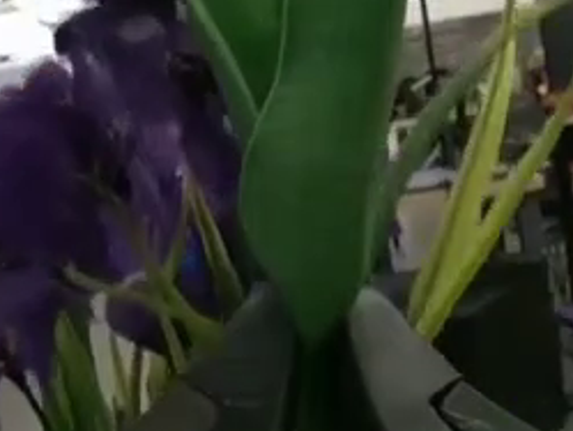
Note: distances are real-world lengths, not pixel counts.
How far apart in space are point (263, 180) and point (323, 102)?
1.3 centimetres

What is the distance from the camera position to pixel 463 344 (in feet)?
7.203

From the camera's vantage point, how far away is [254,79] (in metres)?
0.110

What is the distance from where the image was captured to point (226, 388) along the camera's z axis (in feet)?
0.238

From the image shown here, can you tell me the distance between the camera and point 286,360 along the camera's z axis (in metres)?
0.081

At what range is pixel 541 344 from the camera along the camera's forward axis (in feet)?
8.541

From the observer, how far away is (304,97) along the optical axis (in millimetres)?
95

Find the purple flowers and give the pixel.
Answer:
[65, 157]

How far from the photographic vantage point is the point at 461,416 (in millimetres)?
69

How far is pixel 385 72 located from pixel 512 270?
2.641 m

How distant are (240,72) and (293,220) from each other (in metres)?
0.027

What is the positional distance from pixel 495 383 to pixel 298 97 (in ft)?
7.747

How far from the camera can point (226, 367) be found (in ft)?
0.254

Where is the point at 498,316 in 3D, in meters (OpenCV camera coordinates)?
(0.648, 0.311, 2.373)

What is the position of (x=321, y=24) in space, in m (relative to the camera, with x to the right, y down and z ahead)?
(0.004, -0.024, 0.093)
